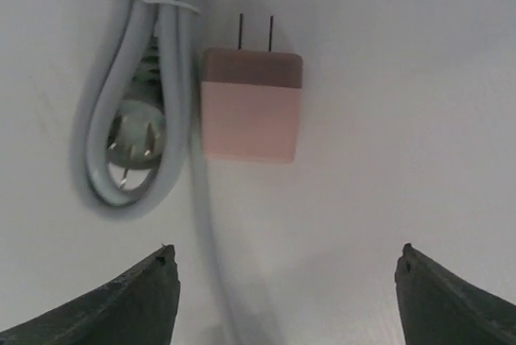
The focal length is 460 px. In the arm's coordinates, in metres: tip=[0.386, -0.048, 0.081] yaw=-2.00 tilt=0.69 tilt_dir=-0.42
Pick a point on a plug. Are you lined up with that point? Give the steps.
Plug: at (250, 78)
Spot straight below the gripper: (290, 206)
Offset right in the image ≈ -0.016 m
Offset up in the image ≈ 0.059 m
Image right, in the arm's axes = (cos(yaw), sin(yaw)) = (cos(-2.00), sin(-2.00)) = (-0.416, -0.909)
Image up, in the arm's axes = (-sin(yaw), cos(yaw)) = (0.909, -0.416)
Move = offset right × image right + offset up × image up = -0.016 × (-0.416, -0.909) + 0.059 × (0.909, -0.416) = (0.060, -0.010) m
Goal = tip + move = (0.386, -0.048) + (0.060, -0.010) = (0.446, -0.058) m
Length of the move = √(0.060² + (-0.010)²) = 0.061 m
Lined up (within 0.02 m)? 0.061 ≥ 0.02, so no
